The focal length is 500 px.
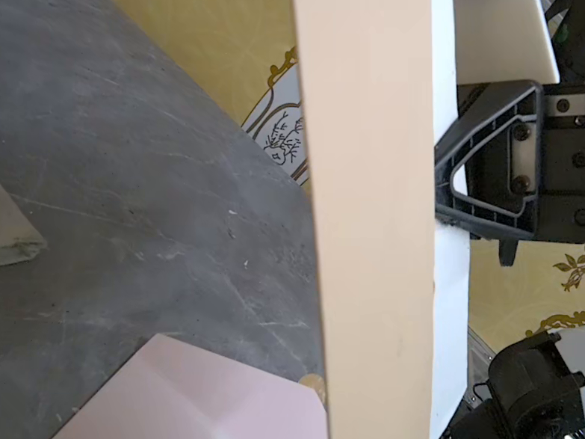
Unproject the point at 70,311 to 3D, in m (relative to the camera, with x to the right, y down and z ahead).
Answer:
(-0.130, 0.053, 0.337)

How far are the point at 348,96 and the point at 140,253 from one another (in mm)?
365

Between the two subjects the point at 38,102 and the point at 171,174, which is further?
the point at 171,174

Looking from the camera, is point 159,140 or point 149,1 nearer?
point 159,140

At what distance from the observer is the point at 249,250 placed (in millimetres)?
511

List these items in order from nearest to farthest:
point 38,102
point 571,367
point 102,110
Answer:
1. point 571,367
2. point 38,102
3. point 102,110

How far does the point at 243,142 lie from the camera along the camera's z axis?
677 millimetres

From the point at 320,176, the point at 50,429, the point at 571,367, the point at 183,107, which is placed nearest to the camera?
the point at 320,176

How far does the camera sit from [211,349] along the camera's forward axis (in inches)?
15.36

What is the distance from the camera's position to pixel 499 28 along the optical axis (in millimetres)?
193

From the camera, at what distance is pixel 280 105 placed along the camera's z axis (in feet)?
2.48

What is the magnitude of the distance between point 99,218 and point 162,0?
0.45 m

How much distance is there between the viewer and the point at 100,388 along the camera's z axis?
312 mm

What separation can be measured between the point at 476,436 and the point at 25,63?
0.51 meters

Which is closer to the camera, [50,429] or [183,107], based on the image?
[50,429]

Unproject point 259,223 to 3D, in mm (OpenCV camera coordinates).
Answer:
(-30, 4, 562)

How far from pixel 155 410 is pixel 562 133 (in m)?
0.27

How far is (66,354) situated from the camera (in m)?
0.32

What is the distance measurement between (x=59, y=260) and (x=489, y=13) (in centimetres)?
30.0

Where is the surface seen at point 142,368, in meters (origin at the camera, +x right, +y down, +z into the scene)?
(-0.090, 0.088, 0.338)

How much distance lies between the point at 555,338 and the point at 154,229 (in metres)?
0.37

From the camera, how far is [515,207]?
0.20 meters

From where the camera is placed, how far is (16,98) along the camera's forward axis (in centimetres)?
44.6
